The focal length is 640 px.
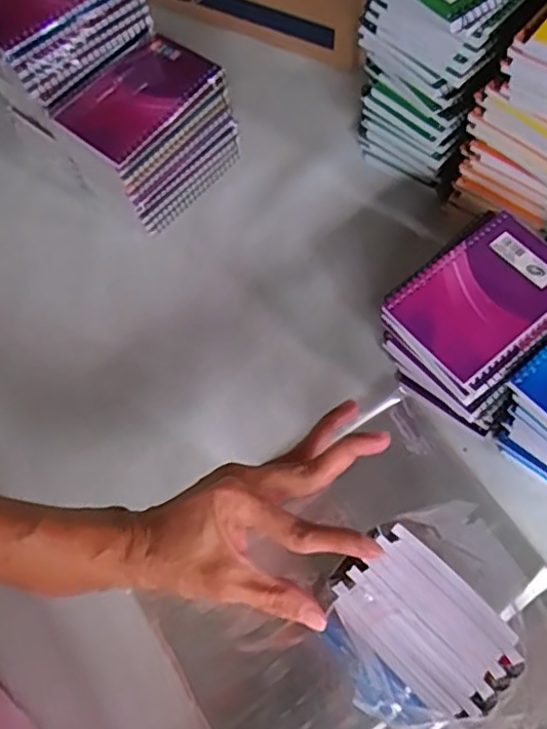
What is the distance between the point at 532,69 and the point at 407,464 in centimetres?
30.4

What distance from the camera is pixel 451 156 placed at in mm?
577

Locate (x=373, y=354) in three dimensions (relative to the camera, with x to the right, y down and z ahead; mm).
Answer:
(85, -9, 551)

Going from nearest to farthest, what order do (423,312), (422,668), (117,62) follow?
(422,668) < (423,312) < (117,62)

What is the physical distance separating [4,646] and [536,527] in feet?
1.288

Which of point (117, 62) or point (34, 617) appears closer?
point (34, 617)

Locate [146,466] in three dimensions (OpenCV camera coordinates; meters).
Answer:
(-0.103, 0.082, 0.526)

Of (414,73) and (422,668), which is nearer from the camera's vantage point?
(422,668)

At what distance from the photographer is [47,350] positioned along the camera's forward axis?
557 millimetres

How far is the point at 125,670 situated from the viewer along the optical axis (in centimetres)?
46.3

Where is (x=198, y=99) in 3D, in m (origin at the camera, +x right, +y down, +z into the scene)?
(-0.066, -0.232, 0.539)

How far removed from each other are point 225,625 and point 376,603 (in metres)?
0.162

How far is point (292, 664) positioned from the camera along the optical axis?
0.463 meters

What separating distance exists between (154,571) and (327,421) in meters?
0.133

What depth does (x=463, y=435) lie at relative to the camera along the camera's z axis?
0.519 meters

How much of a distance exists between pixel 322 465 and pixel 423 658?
0.350 feet

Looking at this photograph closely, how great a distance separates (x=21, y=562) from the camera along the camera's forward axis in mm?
357

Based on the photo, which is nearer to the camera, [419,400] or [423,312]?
[423,312]

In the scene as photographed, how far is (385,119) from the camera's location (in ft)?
1.941

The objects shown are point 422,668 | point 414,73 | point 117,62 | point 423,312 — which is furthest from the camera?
point 117,62

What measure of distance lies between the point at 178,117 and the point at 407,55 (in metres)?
0.199

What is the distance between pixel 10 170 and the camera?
66.3cm

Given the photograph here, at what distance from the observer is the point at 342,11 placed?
636 mm
